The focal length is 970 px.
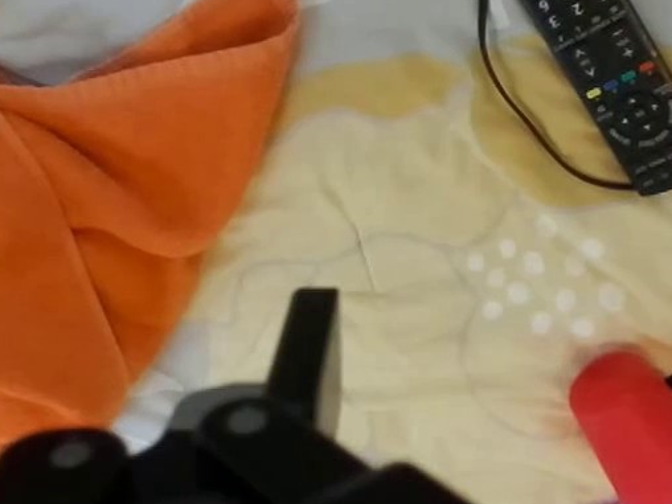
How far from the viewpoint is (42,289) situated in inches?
23.08

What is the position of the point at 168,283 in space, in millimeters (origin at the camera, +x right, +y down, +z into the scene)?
(-103, 19, 617)

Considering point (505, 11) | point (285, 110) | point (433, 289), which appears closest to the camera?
point (505, 11)

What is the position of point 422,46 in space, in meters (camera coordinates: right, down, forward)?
(0.049, -0.116, 0.543)

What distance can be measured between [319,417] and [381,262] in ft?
1.610

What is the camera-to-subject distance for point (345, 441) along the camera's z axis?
70.0 centimetres

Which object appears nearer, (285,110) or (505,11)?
(505,11)

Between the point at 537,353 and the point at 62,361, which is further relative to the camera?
the point at 537,353

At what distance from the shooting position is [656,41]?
0.518 metres

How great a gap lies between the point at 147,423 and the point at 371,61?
0.323m

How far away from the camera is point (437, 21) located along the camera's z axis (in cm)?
53.4

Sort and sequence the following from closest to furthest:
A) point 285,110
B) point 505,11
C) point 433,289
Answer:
point 505,11 → point 285,110 → point 433,289

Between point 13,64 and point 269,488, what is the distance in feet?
1.715

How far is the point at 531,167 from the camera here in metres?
0.570

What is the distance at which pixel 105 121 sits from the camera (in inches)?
22.12

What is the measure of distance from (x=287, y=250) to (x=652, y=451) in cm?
26.2

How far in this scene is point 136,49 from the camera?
556 millimetres

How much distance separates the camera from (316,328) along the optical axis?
141mm

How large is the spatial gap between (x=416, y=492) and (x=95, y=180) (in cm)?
50.6

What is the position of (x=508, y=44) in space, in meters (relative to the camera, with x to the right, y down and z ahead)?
(0.097, -0.116, 0.533)

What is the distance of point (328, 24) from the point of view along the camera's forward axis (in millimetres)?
544

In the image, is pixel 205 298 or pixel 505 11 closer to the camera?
pixel 505 11

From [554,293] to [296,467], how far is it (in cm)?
52.6
